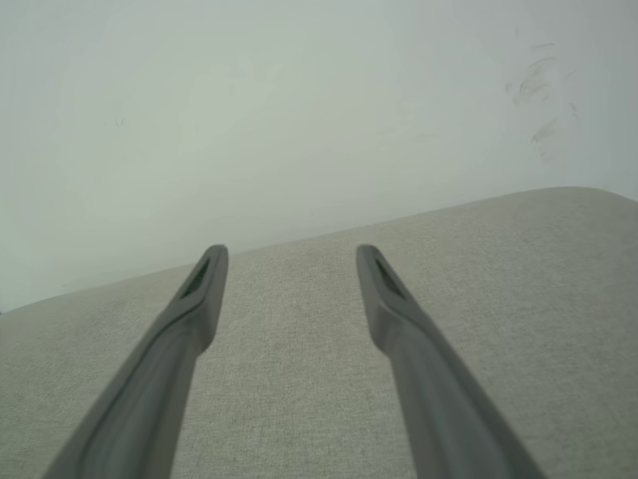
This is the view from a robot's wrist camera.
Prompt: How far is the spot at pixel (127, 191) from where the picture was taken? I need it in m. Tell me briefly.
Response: The spot at pixel (127, 191) sits 0.661 m from the camera.

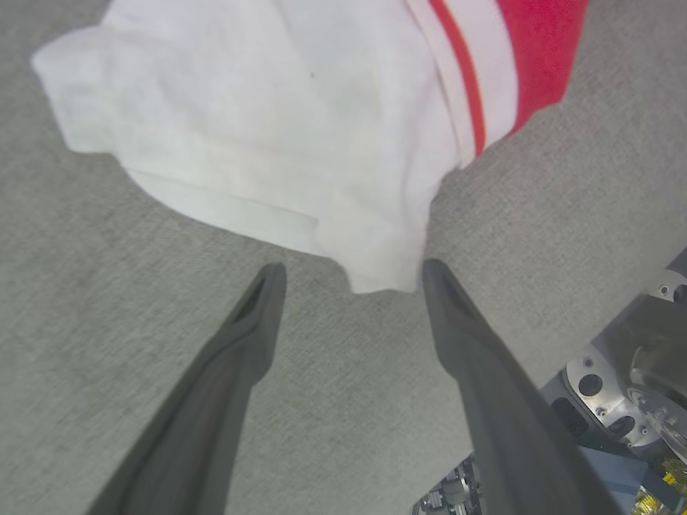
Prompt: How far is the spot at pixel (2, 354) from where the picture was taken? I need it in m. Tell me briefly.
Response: The spot at pixel (2, 354) sits 0.128 m from the camera.

